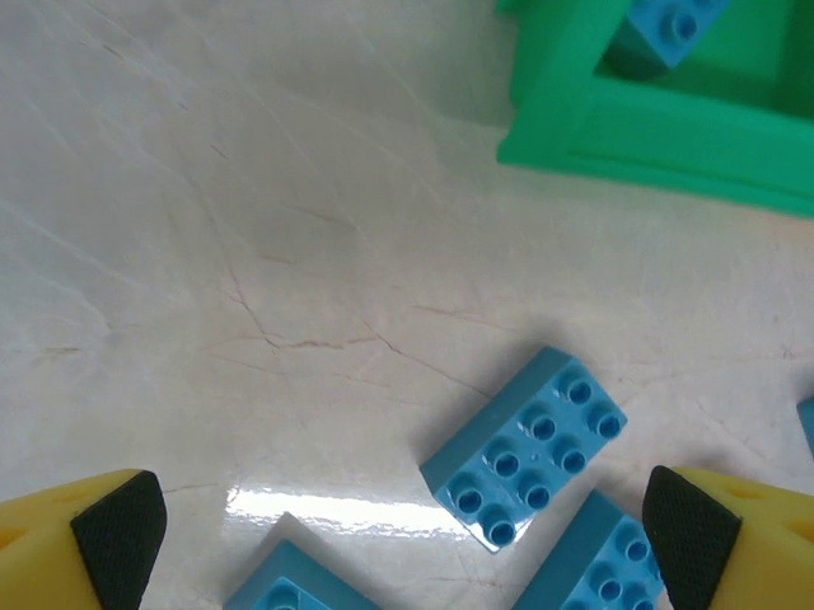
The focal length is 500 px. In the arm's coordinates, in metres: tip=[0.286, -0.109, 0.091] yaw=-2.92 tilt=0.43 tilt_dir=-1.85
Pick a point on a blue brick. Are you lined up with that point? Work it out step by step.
Blue brick: at (524, 445)
Spot straight below the gripper: (353, 395)
Gap right in the image ≈ 0.052 m
Gap up in the image ≈ -0.015 m
Image right, in the arm's axes = (cos(yaw), sin(yaw)) = (cos(-2.92), sin(-2.92)) = (-0.976, -0.220)
Image up, in the arm's axes = (-sin(yaw), cos(yaw)) = (0.220, -0.976)
Move = gap right * image right + gap up * image up = 0.052 * (-0.976, -0.220) + (-0.015) * (0.220, -0.976) = (-0.054, 0.003) m
New position = tip + move = (0.286, -0.109) + (-0.054, 0.003) = (0.232, -0.106) m
Distance to move = sqrt((-0.054)^2 + 0.003^2) = 0.054 m
Lined up (within 0.02 m)? 0.054 >= 0.02, so no
